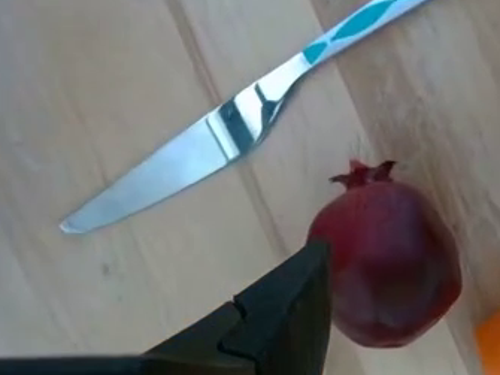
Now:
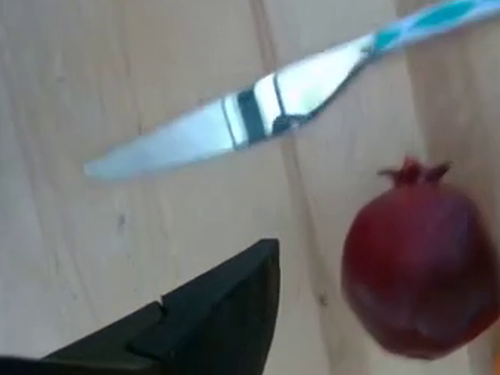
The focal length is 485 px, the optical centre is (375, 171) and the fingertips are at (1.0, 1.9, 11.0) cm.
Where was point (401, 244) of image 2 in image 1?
[358, 243]
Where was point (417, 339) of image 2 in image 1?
[383, 331]
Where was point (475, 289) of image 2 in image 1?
[430, 275]
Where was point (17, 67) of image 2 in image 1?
out of view
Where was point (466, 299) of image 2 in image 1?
[422, 286]
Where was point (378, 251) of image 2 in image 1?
[337, 253]
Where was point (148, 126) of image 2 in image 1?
[112, 175]
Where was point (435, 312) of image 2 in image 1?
[395, 303]
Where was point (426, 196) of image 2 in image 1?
[376, 194]
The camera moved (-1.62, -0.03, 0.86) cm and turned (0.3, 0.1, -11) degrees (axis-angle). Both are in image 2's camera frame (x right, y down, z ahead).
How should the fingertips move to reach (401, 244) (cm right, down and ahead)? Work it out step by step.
Same point in image 1: (358, 243)
Lens distortion: small
With the camera's turn undone = (358, 243) rotated by (-0.3, -0.1, 11) degrees = (343, 241)
Parallax in x = 343 - 401 = -58 px
Pixels from centre = 343 - 375 = -32 px
Depth = (focal length * move right - pixels from centre * move ahead) / parallax = (485 * (-1.62) - (-32) * 0.86) / (-58) = (-785.7 - (-27.52)) / (-58) = -758.18 / (-58) = 13.1 cm
Right of the camera = (x - centre x) * depth / focal length = (401 - 375) * 13.1 / 485 = 0.7 cm
Down from the camera = (y - centre y) * depth / focal length = (244 - 171) * 13.1 / 485 = 2.0 cm
From the fingertips = (right, down, depth) - fingertips = (0.7, 2.0, 13.1) - (1.0, 1.9, 11.0) = (-0.3, 0.1, 2.1) cm
Between the fingers? no
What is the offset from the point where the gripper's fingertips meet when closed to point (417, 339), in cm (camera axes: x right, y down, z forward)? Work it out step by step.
Same point in image 1: (383, 331)
Lens distortion: small
With the camera's turn undone = (383, 331) rotated by (-0.3, -0.1, 11) degrees = (351, 332)
Parallax in x = 351 - 417 = -66 px
Pixels from centre = 351 - 375 = -24 px
Depth = (focal length * move right - pixels from centre * move ahead) / parallax = (485 * (-1.62) - (-24) * 0.86) / (-66) = (-785.7 - (-20.64)) / (-66) = -765.06 / (-66) = 11.6 cm
Right of the camera = (x - centre x) * depth / focal length = (417 - 375) * 11.6 / 485 = 1.0 cm
Down from the camera = (y - centre y) * depth / focal length = (339 - 171) * 11.6 / 485 = 4.0 cm
From the fingertips = (right, down, depth) - fingertips = (1.0, 4.0, 11.6) - (1.0, 1.9, 11.0) = (0.0, 2.1, 0.6) cm
Between the fingers? no
